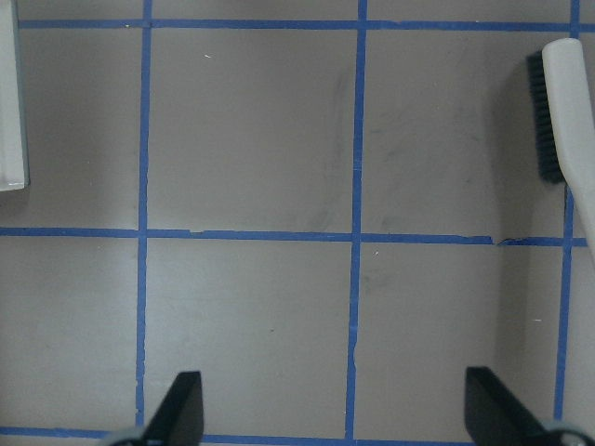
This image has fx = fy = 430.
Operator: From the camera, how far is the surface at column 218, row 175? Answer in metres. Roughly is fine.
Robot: 0.49m.
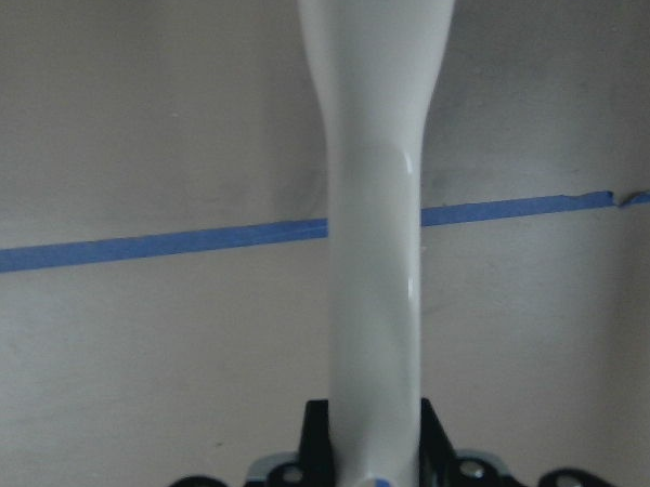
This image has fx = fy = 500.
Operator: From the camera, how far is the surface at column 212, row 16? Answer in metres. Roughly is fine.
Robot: 0.21m.
